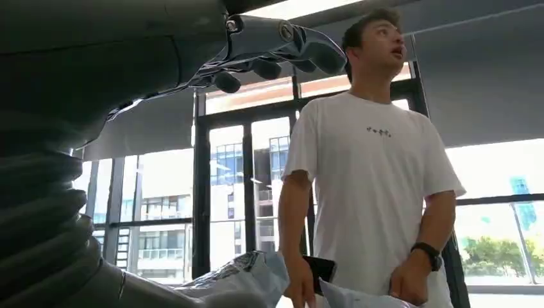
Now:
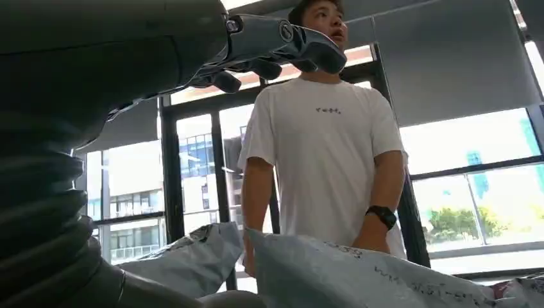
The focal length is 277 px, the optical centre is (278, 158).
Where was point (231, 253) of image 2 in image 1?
[278, 287]
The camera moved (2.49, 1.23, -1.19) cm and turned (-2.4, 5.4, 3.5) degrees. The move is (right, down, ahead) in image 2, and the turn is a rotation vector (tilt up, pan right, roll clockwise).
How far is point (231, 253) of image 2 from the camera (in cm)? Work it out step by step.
Same point in image 1: (278, 287)
Lens distortion: small
With the camera's turn undone = (278, 287) rotated by (2.4, -5.4, -3.5) degrees = (259, 274)
Shift in x = 259 - 231 = 28 px
Pixels from centre = 259 - 278 = -19 px
Depth = (focal length × move right - pixels from centre × move ahead) / shift = (277 × 2.49 - (-19) × (-1.19)) / 28 = (689.73 - 22.61) / 28 = 667.12 / 28 = 23.8 cm
